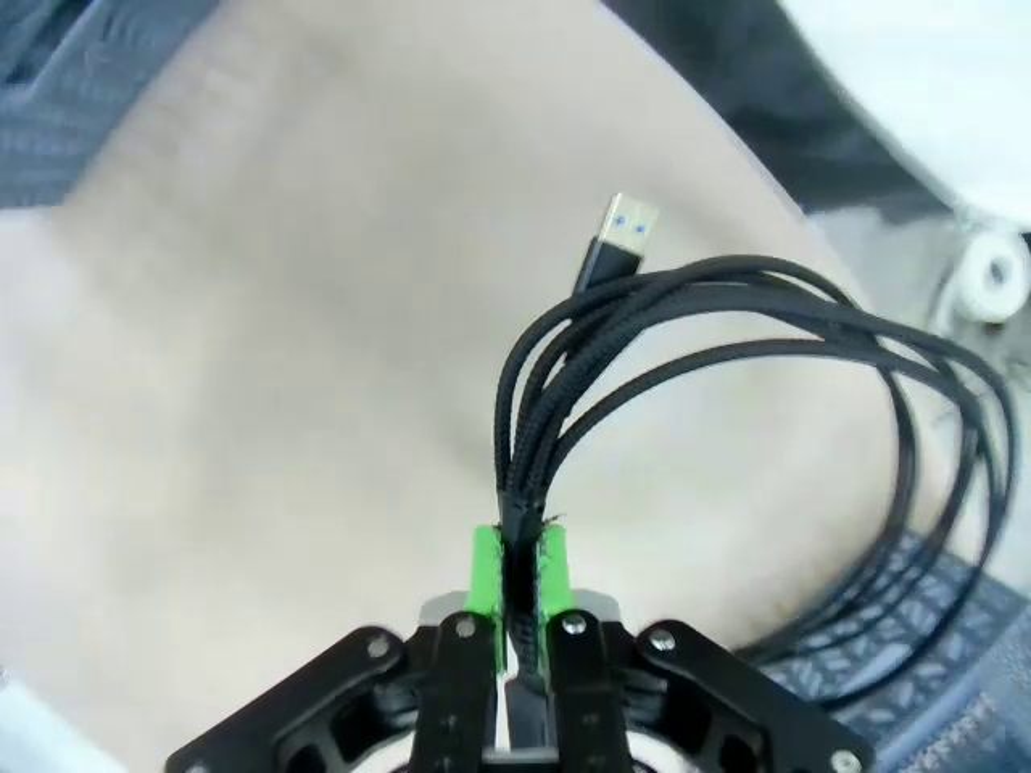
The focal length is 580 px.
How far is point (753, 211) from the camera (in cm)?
25.2
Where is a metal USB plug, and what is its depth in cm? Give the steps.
Position in the image: (616, 240)
Edge pixels: (591, 240), (641, 259)
Span in pixels = √((641 − 591)² + (259 − 240)²) = 53 px
True span ≈ 1.2 cm
Distance = focal length × true span ÷ span in pixels = 580 × 1.2 ÷ 53 = 13.1 cm
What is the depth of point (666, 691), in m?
0.091
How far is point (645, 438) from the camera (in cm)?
27.6
